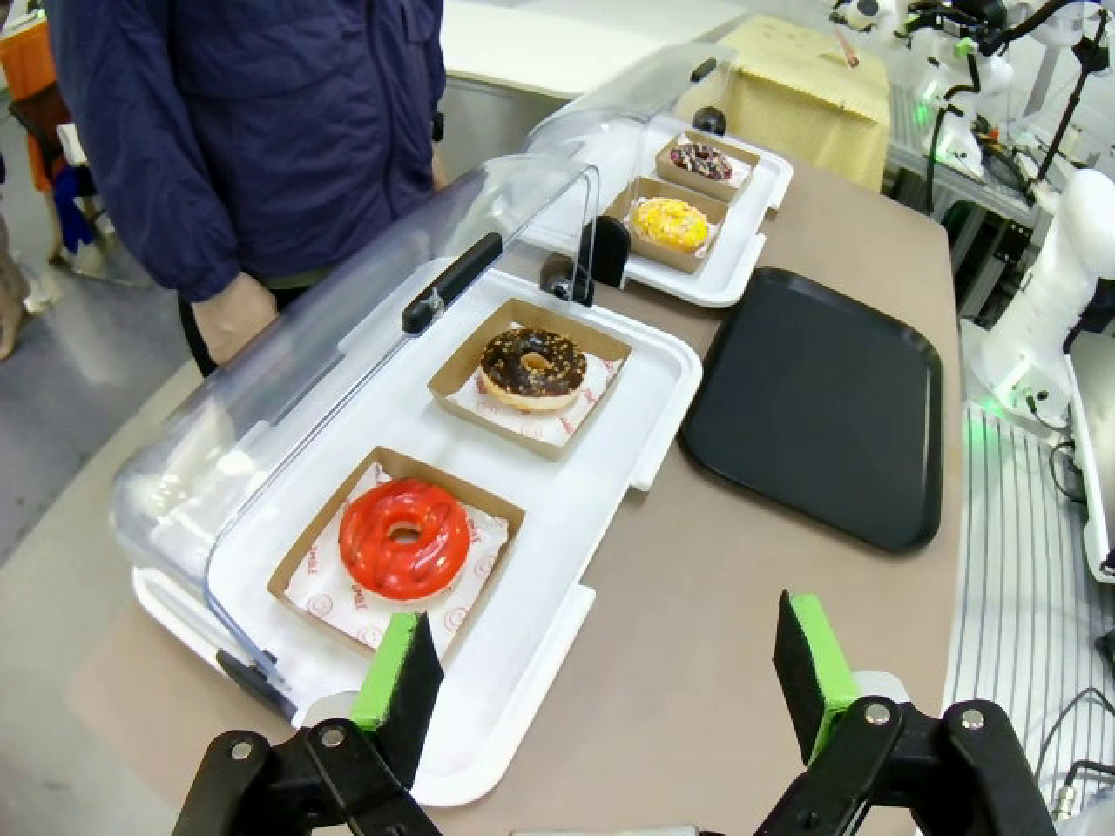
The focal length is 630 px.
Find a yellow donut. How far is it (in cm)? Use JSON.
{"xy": [668, 222], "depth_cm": 72.3}
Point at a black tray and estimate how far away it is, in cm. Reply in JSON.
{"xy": [814, 413], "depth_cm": 59.5}
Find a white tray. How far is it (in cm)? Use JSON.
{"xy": [500, 669], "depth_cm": 40.4}
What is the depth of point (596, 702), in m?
0.397
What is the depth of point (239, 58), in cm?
45.2
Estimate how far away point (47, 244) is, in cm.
207.6
